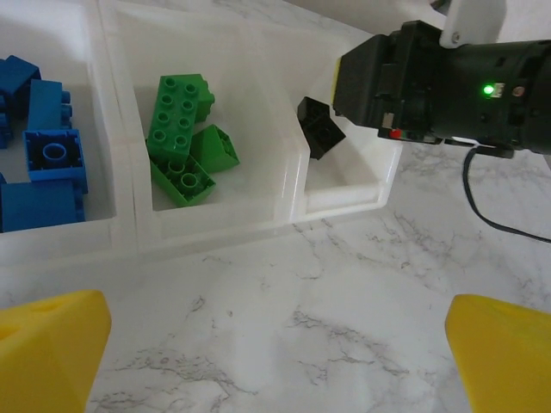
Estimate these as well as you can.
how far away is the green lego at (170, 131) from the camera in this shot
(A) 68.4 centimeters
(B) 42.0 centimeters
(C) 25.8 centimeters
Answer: (C)
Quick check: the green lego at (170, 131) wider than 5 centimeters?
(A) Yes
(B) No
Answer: (B)
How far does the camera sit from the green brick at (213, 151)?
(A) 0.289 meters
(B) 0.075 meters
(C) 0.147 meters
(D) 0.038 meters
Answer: (A)
